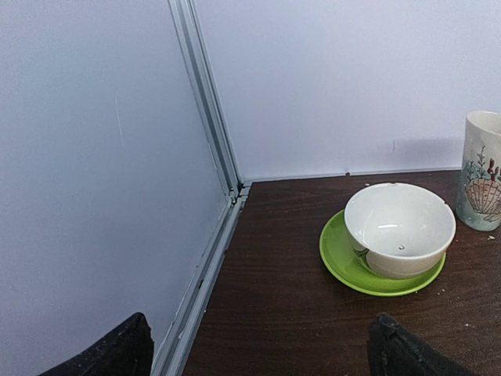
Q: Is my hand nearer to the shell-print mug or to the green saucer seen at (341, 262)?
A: green saucer
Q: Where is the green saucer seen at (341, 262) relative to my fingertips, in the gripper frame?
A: right by 91 mm, down by 95 mm and forward by 159 mm
